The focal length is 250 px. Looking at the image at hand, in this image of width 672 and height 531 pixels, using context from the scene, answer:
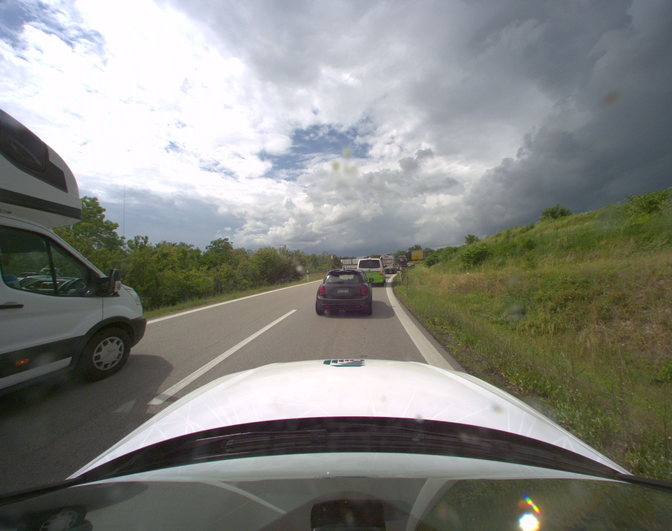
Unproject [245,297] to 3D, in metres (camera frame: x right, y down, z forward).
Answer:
(-4.83, 1.66, 12.78)

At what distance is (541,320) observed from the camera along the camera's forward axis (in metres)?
6.56

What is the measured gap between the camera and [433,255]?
68.6 m

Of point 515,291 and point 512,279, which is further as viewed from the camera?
point 512,279

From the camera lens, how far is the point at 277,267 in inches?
1175

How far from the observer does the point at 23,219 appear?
270 centimetres

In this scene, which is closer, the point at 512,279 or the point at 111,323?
the point at 111,323

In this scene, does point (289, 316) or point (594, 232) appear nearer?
point (289, 316)

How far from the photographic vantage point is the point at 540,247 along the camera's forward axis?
16.6 metres

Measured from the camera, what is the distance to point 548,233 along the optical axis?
2167 centimetres

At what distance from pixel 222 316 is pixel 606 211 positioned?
29821 mm

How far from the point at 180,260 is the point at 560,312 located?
23.2 metres

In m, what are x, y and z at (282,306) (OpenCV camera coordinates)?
(-2.22, 1.59, 9.61)

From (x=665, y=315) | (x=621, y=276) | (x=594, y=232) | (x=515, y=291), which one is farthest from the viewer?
(x=594, y=232)

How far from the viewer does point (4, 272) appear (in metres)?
2.86

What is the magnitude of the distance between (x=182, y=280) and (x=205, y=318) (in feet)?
35.4

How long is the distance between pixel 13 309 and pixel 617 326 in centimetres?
985

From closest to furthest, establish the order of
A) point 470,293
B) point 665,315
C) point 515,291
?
point 665,315
point 515,291
point 470,293

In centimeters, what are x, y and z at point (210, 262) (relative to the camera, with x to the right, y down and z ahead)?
(-3224, -28, 6237)

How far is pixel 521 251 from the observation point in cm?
1912

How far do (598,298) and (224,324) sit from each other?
31.1 feet

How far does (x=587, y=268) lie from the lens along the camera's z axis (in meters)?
8.43

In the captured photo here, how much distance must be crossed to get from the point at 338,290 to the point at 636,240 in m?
15.0
